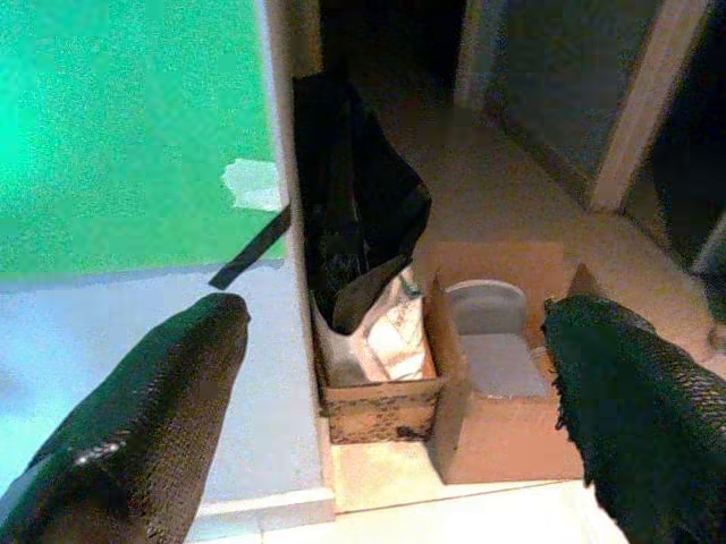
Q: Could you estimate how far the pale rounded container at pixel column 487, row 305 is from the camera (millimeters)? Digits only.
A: 862
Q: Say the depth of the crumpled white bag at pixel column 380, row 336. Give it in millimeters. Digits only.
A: 755
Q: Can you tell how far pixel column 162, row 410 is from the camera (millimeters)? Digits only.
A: 64
